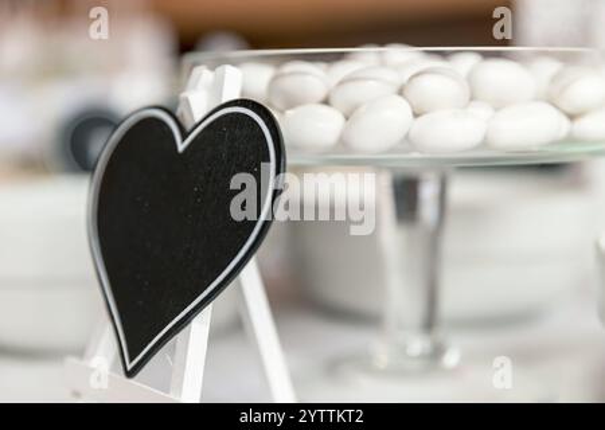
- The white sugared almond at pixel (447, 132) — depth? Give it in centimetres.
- 42.0cm
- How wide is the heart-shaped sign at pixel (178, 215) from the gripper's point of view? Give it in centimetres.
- 6.4cm
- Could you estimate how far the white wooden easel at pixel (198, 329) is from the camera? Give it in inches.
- 16.3in
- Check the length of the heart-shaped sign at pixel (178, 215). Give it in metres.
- 0.106m
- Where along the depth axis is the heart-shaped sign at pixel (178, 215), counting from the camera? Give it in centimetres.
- 42.4cm
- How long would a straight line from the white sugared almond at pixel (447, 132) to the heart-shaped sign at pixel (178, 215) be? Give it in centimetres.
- 10.2cm
